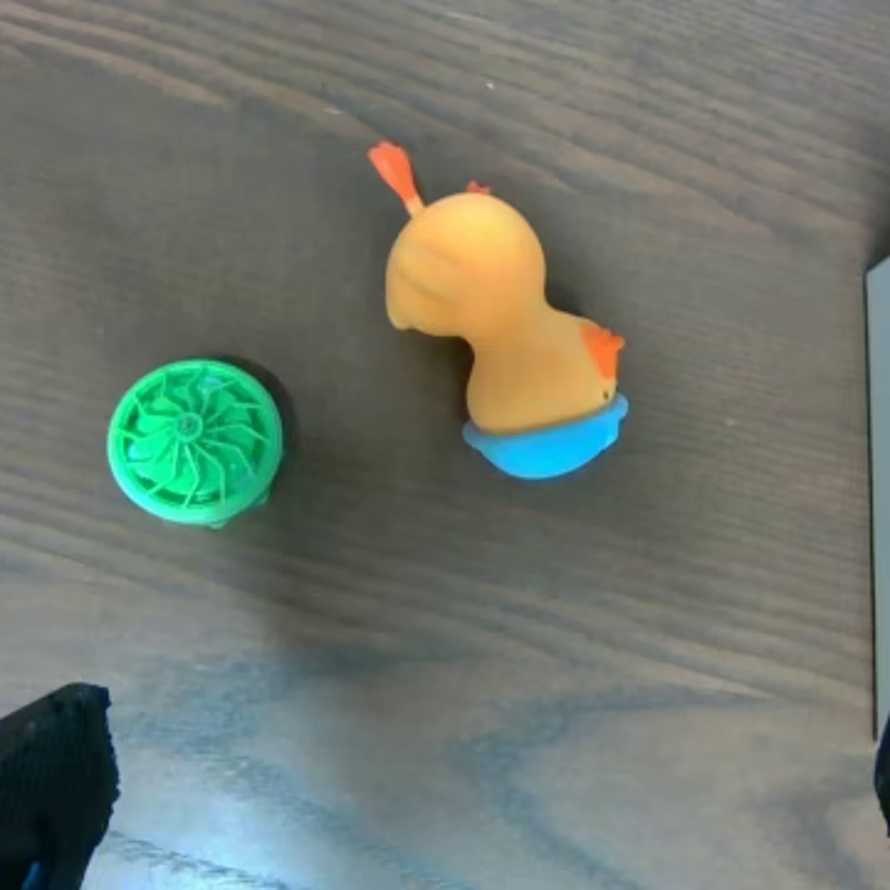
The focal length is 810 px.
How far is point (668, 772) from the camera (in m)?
0.270
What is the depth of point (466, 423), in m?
0.262
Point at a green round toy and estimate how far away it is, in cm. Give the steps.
Location: (196, 419)
Edge pixels: (110, 433), (282, 450)
Span in the image = √((282 − 110)² + (450 − 433)²) = 173 px
Real span ≈ 5.1 cm
Depth = focal length × real span / span in the image = 810 × 5.1 / 173 = 23.9 cm
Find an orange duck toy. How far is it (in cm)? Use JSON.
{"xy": [466, 268], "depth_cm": 25.1}
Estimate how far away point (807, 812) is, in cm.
27.5
